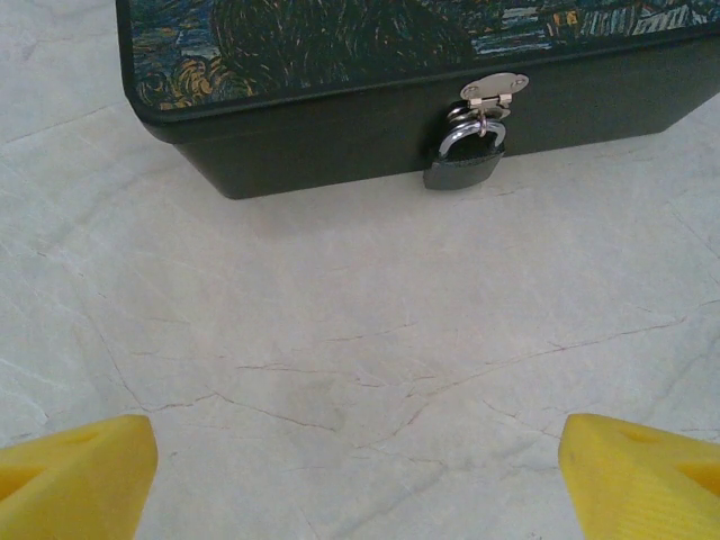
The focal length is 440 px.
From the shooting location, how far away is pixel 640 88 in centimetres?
16.8

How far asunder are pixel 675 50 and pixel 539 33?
0.046 m

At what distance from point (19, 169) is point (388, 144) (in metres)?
0.197

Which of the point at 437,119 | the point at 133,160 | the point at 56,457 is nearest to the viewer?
the point at 56,457

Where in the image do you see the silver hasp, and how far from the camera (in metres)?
[494, 89], 0.149 metres

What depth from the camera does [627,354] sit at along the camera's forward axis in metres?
0.208

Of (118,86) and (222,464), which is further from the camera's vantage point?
(118,86)

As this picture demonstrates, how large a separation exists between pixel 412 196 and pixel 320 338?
84mm

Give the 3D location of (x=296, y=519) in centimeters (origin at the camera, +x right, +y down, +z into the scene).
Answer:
(-2.6, 11.3, 20.1)

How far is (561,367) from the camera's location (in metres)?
0.208

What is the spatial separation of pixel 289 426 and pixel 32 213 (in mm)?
173

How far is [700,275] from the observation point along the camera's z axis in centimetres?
21.2

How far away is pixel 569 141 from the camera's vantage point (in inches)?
8.40

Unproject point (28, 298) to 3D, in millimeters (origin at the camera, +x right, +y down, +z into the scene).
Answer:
(-164, 14, 220)

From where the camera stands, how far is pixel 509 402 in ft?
0.676

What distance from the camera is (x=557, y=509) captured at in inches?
7.81

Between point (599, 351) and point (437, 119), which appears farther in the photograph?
point (599, 351)

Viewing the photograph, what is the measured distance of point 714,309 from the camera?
0.687 ft
